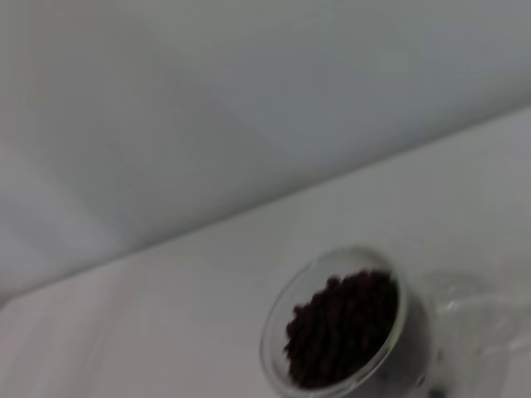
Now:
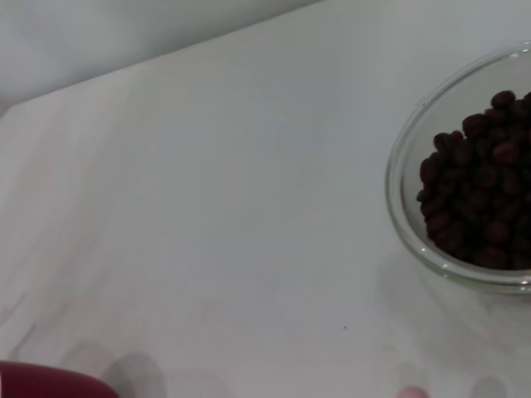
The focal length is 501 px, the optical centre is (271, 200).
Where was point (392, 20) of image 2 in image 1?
[302, 219]
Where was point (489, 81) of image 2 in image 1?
[322, 271]
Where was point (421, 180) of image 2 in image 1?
[287, 336]
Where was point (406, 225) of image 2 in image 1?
[271, 368]
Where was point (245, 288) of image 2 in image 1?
out of view
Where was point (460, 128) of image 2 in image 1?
[311, 301]
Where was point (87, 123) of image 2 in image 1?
[77, 310]
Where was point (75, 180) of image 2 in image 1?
[62, 362]
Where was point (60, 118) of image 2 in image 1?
[54, 307]
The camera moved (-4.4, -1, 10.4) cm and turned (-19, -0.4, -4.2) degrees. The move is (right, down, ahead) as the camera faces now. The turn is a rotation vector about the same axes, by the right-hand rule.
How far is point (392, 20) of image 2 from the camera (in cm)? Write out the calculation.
Same point in image 1: (302, 219)
Lens distortion: small
Without the rotation = (302, 219) rotated by (19, 0.4, 4.2) degrees = (312, 51)
Disparity in x = 312 − 392 = -80 px
Pixels from centre = 312 − 271 = 41 px
Depth = (focal length × move right − pixels from centre × move ahead) / disparity = (501 × (-4.4) − 41 × 10.4) / (-80) = (-2204.4 − 426.4) / (-80) = -2630.8 / (-80) = 32.9 cm
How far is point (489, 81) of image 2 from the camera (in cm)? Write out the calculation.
Same point in image 1: (322, 271)
Lens distortion: small
Without the rotation = (322, 271) rotated by (19, 0.4, 4.2) degrees = (327, 107)
Disparity in x = 327 − 489 = -162 px
Pixels from centre = 327 − 271 = 56 px
Depth = (focal length × move right − pixels from centre × move ahead) / disparity = (501 × (-4.4) − 56 × 10.4) / (-162) = (-2204.4 − 582.4) / (-162) = -2786.8 / (-162) = 17.2 cm
